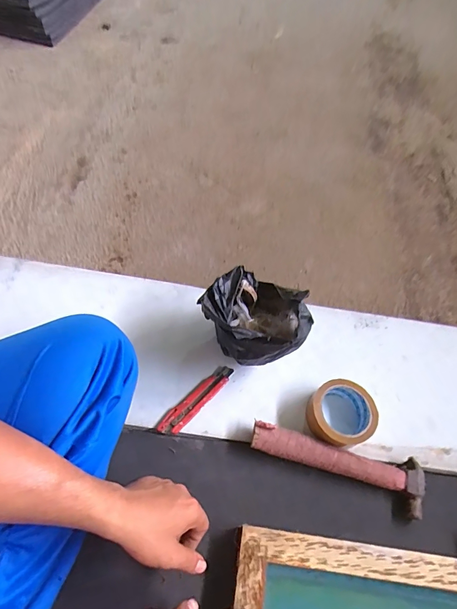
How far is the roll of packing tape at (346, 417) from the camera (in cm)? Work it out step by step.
Opposite edges: (305, 413), (378, 413)
True size across the line of sight ≈ 11.8 cm
Size in the image = 378 - 305 = 73 px
Focal length ≈ 360 px
Depth = focal length × true size / size in the image = 360 × 11.8 / 73 = 58.2 cm
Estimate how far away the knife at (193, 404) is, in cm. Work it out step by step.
Opposite edges: (227, 366), (160, 433)
True size across the line of sight ≈ 15.5 cm
Size in the image = √((227 - 160)² + (433 - 366)²) = 95 px
Depth = focal length × true size / size in the image = 360 × 15.5 / 95 = 58.7 cm
